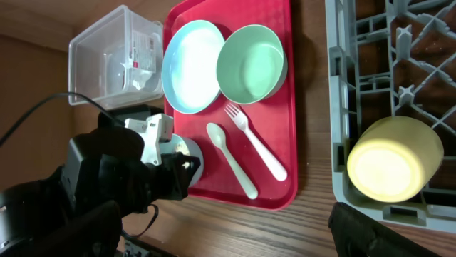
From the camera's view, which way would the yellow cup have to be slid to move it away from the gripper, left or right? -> Right
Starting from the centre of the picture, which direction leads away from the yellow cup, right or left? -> Left
